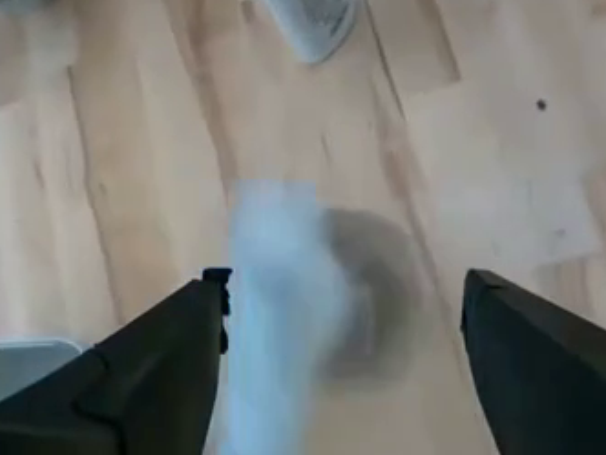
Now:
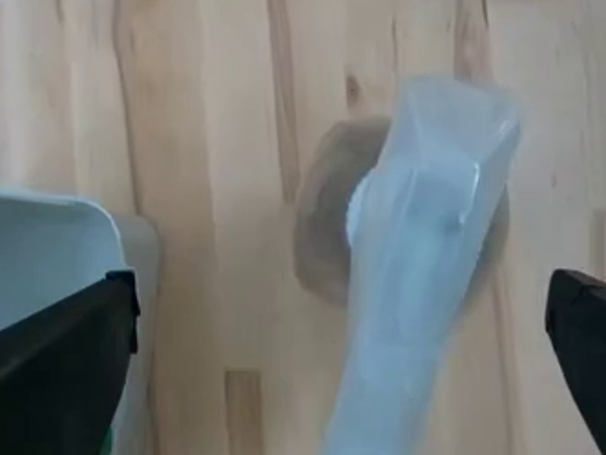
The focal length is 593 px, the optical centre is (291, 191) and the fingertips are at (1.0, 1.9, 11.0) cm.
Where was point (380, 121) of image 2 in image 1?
[323, 217]
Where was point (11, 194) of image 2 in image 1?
[8, 344]
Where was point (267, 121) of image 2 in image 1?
[224, 236]
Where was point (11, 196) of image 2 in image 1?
[7, 345]
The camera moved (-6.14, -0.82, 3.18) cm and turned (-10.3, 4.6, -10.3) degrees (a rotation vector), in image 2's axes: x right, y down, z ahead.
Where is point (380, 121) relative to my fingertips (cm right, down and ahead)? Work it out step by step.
Same point in image 1: (323, 217)
Lens distortion: small
Corrected for the turn = (323, 217) rotated by (10.3, -4.6, 10.3) degrees = (280, 111)
Disparity in x = 280 - 380 = -100 px
Pixels from centre = 280 - 291 = -11 px
Depth = (focal length · move right - pixels from centre · move ahead) / disparity = (593 · (-6.14) - (-11) · 3.18) / (-100) = (-3641.02 - (-34.98)) / (-100) = -3606.04 / (-100) = 36.1 cm
Right of the camera = (x - centre x) · depth / focal length = (380 - 291) · 36.1 / 593 = 5.4 cm
Down from the camera = (y - centre y) · depth / focal length = (121 - 191) · 36.1 / 593 = -4.3 cm
From the fingertips = (right, down, depth) - fingertips = (5.4, -4.3, 36.1) - (1.0, 1.9, 11.0) = (4.4, -6.2, 25.1) cm
Between the fingers? no
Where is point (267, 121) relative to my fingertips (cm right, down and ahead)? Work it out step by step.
Same point in image 1: (224, 236)
Lens distortion: small
Corrected for the turn = (224, 236) rotated by (10.3, -4.6, 10.3) degrees = (178, 112)
Disparity in x = 178 - 267 = -89 px
Pixels from centre = 178 - 291 = -113 px
Depth = (focal length · move right - pixels from centre · move ahead) / disparity = (593 · (-6.14) - (-113) · 3.18) / (-89) = (-3641.02 - (-359.34)) / (-89) = -3281.68 / (-89) = 36.9 cm
Right of the camera = (x - centre x) · depth / focal length = (267 - 291) · 36.9 / 593 = -1.5 cm
Down from the camera = (y - centre y) · depth / focal length = (121 - 191) · 36.9 / 593 = -4.4 cm
From the fingertips = (right, down, depth) - fingertips = (-1.5, -4.4, 36.9) - (1.0, 1.9, 11.0) = (-2.5, -6.3, 25.9) cm
Between the fingers? no
